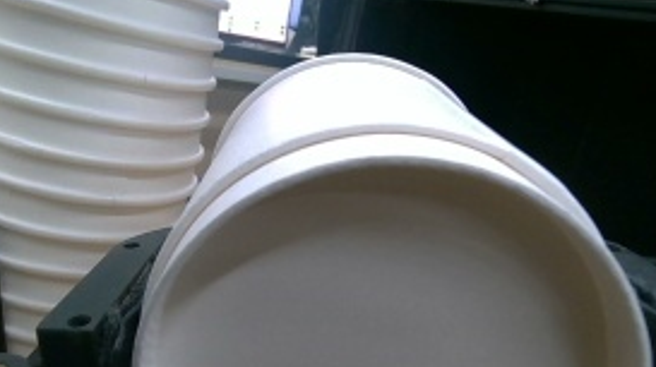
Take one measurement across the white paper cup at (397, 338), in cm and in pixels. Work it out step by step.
Actual span ≈ 6.7 cm
Edges: (138, 338), (645, 338)
Span in the image = 645 − 138 = 507 px
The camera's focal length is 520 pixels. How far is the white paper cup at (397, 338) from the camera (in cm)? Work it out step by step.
Depth = focal length × actual span ÷ span in the image = 520 × 6.7 ÷ 507 = 6.9 cm
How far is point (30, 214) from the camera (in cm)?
17.1
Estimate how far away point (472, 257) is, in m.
0.069
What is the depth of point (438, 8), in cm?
133.7
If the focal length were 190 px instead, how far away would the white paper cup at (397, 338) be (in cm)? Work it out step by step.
Depth = focal length × actual span ÷ span in the image = 190 × 6.7 ÷ 507 = 2.5 cm
